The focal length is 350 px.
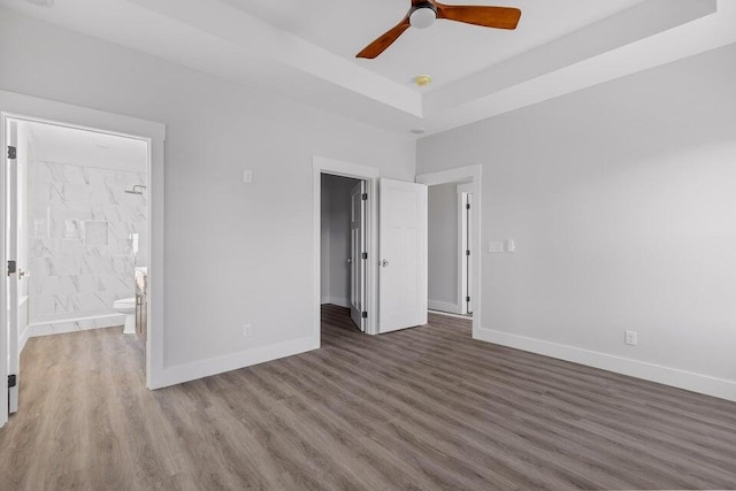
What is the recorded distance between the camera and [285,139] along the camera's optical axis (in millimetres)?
3750

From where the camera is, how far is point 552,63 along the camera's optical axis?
10.3 ft

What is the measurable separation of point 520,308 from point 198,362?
3.36 meters

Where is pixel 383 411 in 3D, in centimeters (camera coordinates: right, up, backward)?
(11, -118, -252)

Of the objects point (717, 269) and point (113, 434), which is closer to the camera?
point (113, 434)

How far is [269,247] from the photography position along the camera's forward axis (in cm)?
362

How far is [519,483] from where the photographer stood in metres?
1.75

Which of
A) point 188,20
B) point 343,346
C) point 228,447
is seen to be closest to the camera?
point 228,447

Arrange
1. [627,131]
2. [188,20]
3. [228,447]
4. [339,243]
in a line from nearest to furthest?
[228,447] → [188,20] → [627,131] → [339,243]

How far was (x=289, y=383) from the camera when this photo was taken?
3.01 metres

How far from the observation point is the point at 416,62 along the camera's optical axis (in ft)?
11.5

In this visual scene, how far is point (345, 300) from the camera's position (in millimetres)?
6734

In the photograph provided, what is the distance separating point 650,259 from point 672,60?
1696mm

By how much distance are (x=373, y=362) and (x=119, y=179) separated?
4.86 meters

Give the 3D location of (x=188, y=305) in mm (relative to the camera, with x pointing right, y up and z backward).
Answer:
(-1568, -521, -3080)

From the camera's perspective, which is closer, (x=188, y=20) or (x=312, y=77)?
(x=188, y=20)

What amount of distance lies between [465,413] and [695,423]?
1494mm

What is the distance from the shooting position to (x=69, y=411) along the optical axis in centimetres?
250

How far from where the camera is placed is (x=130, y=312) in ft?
15.4

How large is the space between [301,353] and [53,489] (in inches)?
89.1

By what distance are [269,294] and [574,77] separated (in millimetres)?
3586

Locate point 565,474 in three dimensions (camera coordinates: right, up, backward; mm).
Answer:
(1015, -1178, -1819)

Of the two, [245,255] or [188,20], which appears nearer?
[188,20]
